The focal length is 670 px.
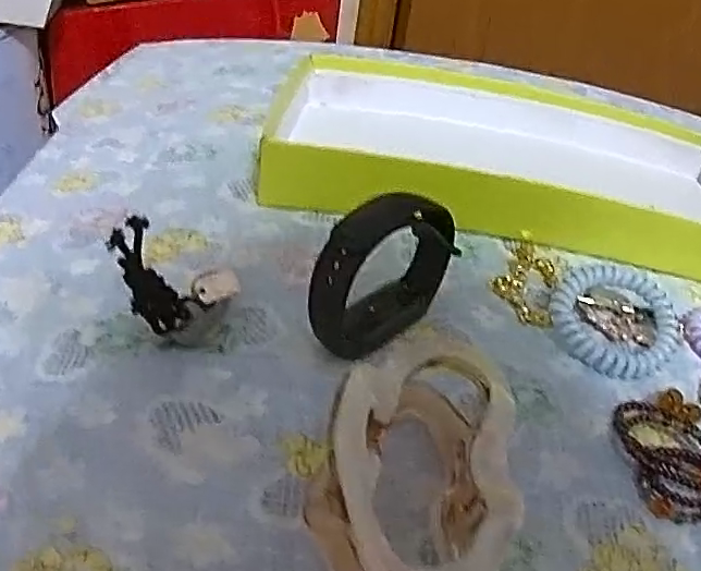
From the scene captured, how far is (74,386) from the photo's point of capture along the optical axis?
0.680 ft

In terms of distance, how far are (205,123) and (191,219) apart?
11.8cm

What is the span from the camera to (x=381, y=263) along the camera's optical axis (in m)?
0.280

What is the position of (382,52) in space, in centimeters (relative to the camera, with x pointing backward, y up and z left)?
(-54.5, 19.9, -2.4)

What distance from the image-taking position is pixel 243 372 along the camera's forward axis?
219 mm

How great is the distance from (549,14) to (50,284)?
113.1cm

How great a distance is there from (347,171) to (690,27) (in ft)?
4.230

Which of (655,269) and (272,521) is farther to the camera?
(655,269)

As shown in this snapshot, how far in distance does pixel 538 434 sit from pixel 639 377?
0.199 ft

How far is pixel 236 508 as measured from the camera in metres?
0.175

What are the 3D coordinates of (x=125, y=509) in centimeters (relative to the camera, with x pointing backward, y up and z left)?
(-17.1, -5.9, 6.3)

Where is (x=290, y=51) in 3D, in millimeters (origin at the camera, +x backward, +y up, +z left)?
(-530, 195, 50)

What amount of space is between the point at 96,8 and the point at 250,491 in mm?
799

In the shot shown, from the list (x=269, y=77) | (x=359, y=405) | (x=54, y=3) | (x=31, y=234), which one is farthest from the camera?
(x=54, y=3)

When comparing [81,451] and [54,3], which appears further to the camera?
[54,3]

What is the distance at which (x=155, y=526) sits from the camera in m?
0.167

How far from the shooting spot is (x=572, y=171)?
0.390 m

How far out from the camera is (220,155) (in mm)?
355

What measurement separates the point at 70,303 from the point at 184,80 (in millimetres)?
267

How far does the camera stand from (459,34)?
1122 mm

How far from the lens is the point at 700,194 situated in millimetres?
406

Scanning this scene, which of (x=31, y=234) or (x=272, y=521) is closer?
(x=272, y=521)

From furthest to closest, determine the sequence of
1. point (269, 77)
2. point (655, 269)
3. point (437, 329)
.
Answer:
point (269, 77)
point (655, 269)
point (437, 329)
